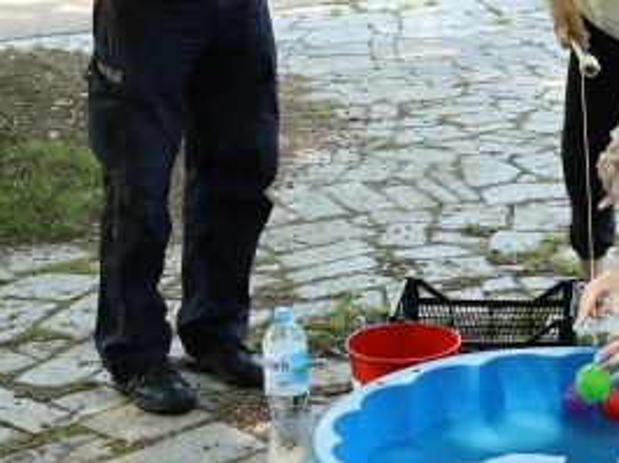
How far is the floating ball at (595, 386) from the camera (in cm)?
399.4
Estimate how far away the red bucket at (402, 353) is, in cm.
428.9
